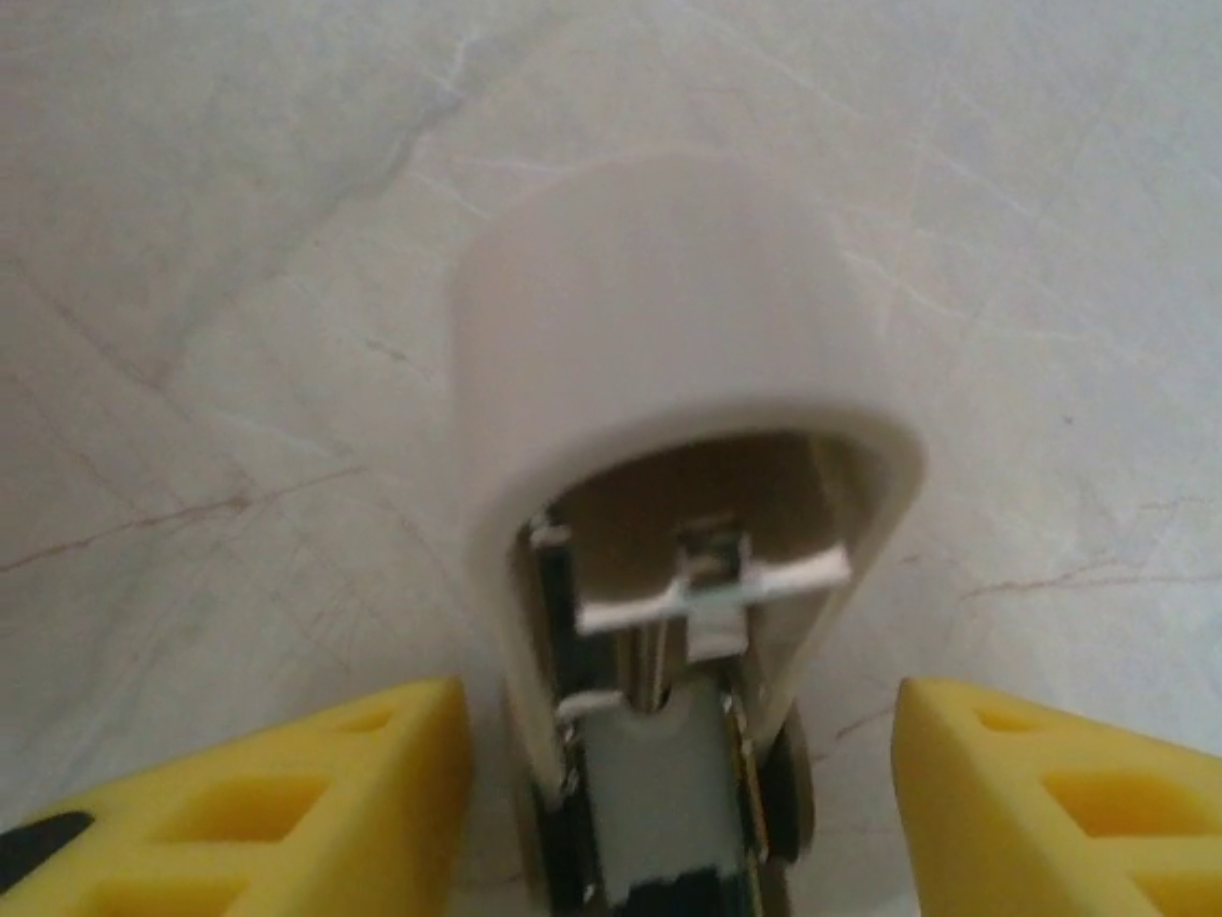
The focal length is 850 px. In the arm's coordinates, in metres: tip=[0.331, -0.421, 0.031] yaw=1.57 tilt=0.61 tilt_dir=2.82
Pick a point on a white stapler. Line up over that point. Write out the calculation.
White stapler: at (668, 358)
Spot straight below the gripper: (683, 723)
Offset right in the picture ≈ -0.014 m
Offset up in the picture ≈ 0.029 m
Picture right, in the arm's axes = (cos(yaw), sin(yaw)) = (cos(1.57), sin(1.57)) = (0.001, 1.000)
Picture up, in the arm's axes = (-sin(yaw), cos(yaw)) = (-1.000, 0.001)
Move = offset right × picture right + offset up × picture up = -0.014 × (0.001, 1.000) + 0.029 × (-1.000, 0.001) = (-0.029, -0.014) m
New position = tip + move = (0.331, -0.421) + (-0.029, -0.014) = (0.302, -0.435) m
Length of the move = √((-0.029)² + (-0.014)²) = 0.032 m
Already lined up (within 0.02 m)? 0.032 ≥ 0.02, so no
